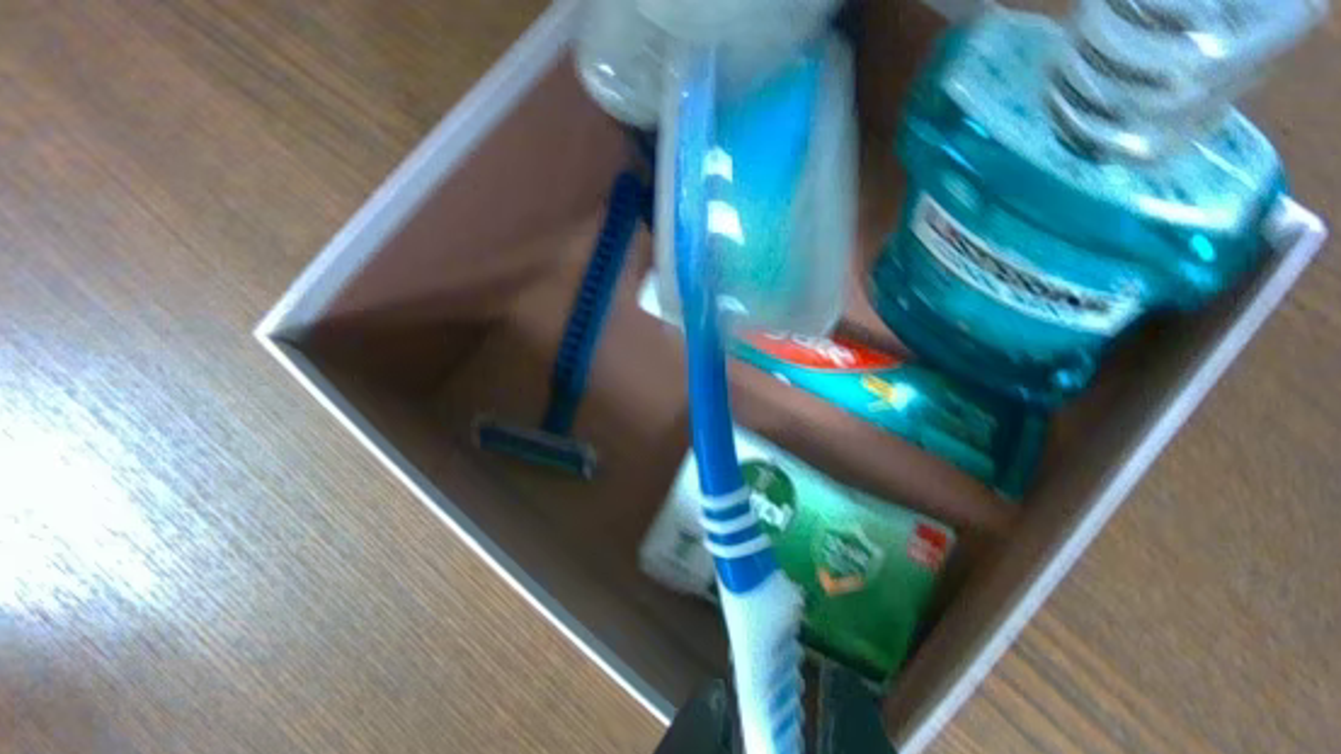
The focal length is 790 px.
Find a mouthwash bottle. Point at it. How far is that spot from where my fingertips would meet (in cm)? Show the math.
Where the fingertips would meet: pixel (743, 722), depth ~ 9.5 cm
Mouthwash bottle: pixel (1094, 170), depth ~ 15.1 cm
Forward = object depth - fingertip depth = 15.1 - 9.5 = 5.6 cm
Right of the fingertips ~ 6.8 cm
Down from the fingertips ~ -8.5 cm
Distance = sqrt(forward**2 + right**2 + down**2) = sqrt(5.6**2 + 6.8**2 + (-8.5)**2) = 12.2 cm
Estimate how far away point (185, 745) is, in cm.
28.1
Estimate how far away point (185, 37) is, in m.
0.334
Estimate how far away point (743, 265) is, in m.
0.201
